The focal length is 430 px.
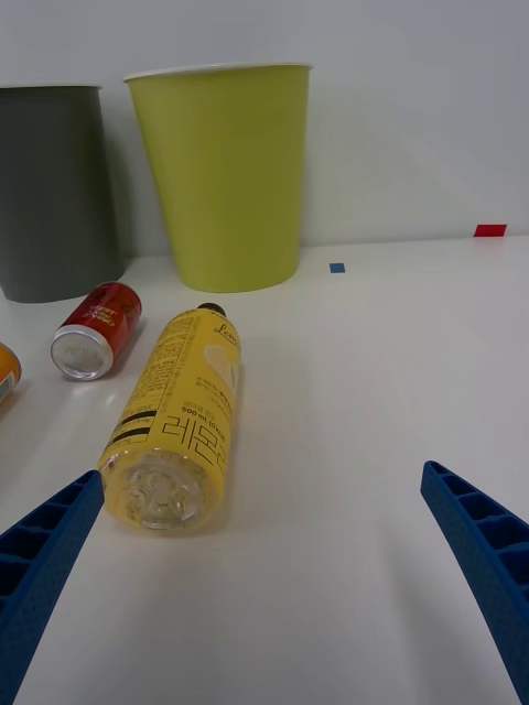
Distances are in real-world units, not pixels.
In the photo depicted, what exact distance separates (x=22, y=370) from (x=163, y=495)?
0.825ft

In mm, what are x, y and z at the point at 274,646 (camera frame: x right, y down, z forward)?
(5, 123, 180)

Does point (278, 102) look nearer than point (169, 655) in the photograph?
No

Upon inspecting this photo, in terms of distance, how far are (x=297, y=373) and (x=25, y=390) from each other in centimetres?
22.9

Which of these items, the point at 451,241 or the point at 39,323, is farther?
the point at 451,241

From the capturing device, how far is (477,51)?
533 millimetres

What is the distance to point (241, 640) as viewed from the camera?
182 millimetres

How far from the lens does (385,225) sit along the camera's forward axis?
25.60 inches

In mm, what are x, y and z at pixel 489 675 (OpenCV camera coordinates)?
(88, 125, 166)

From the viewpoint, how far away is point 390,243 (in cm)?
65.3

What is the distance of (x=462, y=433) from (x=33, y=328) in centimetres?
43.4

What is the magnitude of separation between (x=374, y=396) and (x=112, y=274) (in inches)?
16.23

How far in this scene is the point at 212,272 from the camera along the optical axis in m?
0.51

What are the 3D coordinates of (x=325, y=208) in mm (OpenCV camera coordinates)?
(93, -214, 637)

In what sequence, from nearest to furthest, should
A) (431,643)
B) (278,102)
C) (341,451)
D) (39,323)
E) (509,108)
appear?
(431,643)
(341,451)
(278,102)
(39,323)
(509,108)

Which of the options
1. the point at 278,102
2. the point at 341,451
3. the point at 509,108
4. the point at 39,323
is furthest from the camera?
the point at 509,108

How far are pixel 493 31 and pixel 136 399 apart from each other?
0.61m

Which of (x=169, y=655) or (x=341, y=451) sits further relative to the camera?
(x=341, y=451)

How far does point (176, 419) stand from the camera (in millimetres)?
214

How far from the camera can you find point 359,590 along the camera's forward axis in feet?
0.65

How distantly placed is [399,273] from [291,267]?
0.14 metres

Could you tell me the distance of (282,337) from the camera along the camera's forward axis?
0.41 metres

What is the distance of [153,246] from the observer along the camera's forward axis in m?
0.66
